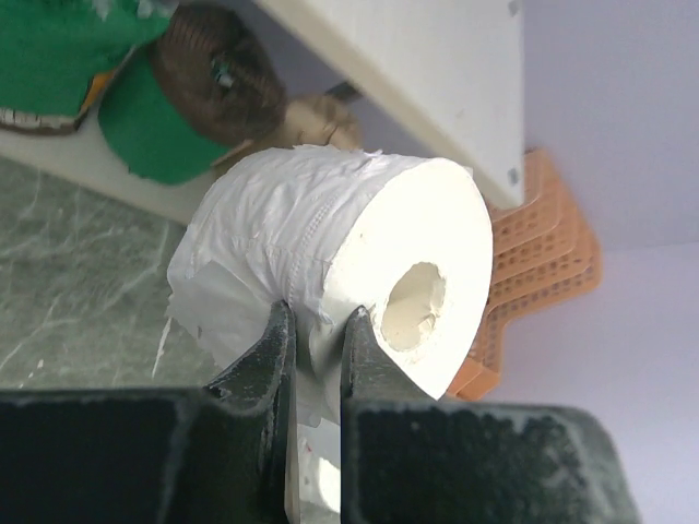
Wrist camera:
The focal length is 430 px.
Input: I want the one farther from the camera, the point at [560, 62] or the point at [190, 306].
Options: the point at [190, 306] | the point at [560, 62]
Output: the point at [560, 62]
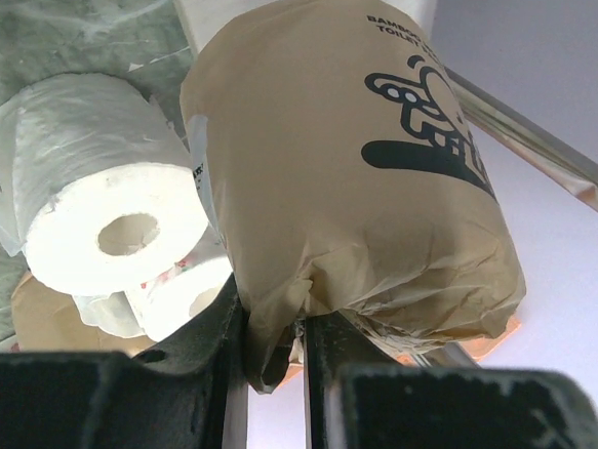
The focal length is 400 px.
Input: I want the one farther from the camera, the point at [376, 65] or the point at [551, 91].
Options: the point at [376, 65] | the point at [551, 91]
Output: the point at [551, 91]
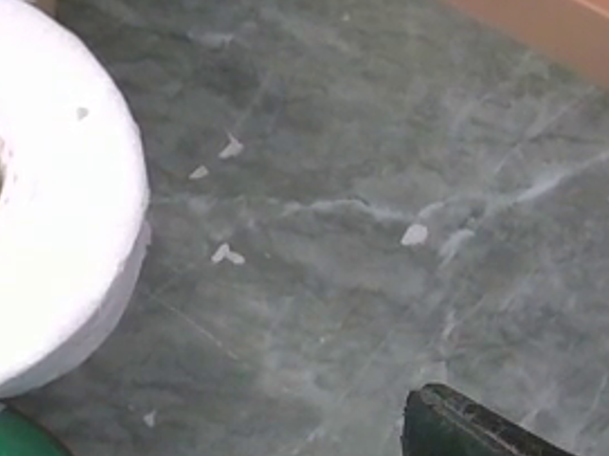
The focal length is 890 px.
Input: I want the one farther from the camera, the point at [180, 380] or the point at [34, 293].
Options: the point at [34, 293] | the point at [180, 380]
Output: the point at [180, 380]
